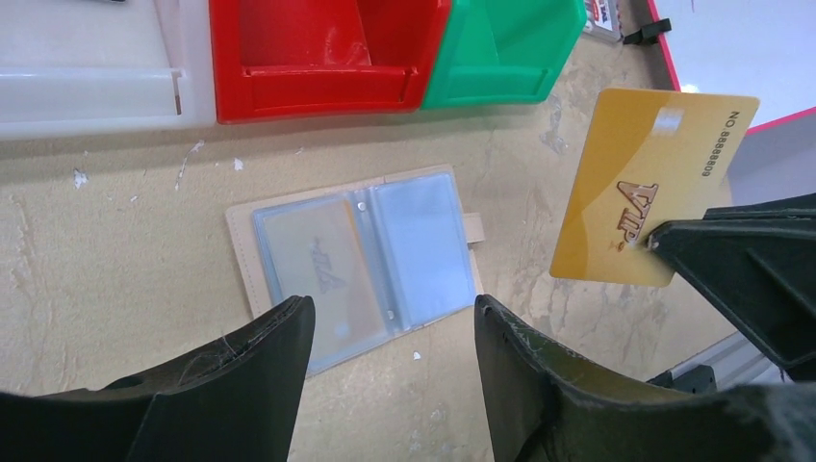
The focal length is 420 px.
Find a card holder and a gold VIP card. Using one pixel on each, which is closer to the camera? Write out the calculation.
Card holder: pixel (364, 247), depth: about 25.7 cm
Gold VIP card: pixel (664, 137), depth: about 14.8 cm
Depths: 14.8 < 25.7
Answer: gold VIP card
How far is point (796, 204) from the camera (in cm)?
16.6
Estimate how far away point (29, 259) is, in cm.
18.0
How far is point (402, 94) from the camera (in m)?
0.247
